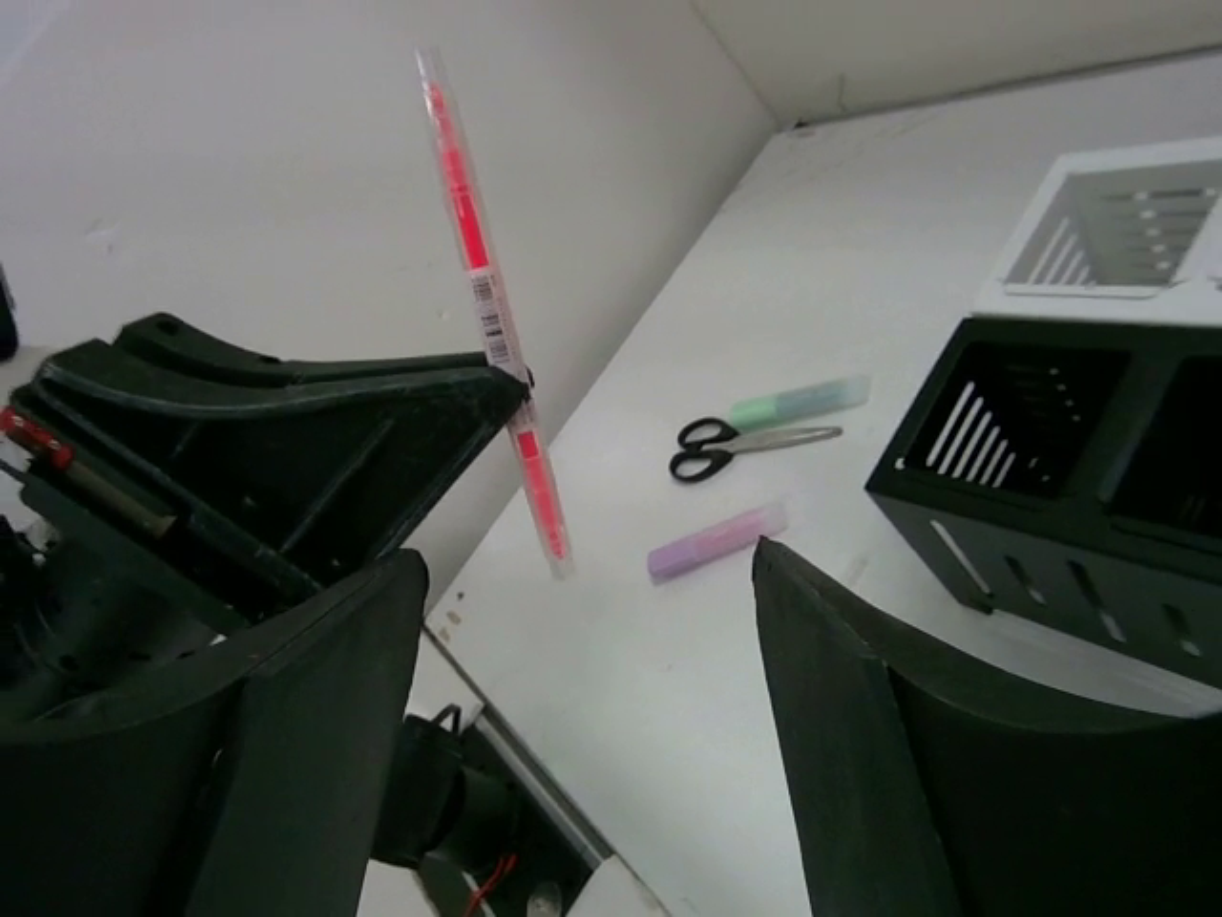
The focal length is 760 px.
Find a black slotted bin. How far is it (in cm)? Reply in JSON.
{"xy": [1051, 469], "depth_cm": 42.0}
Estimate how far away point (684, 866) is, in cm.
45.3
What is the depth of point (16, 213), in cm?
59.2
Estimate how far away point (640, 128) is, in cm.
85.0
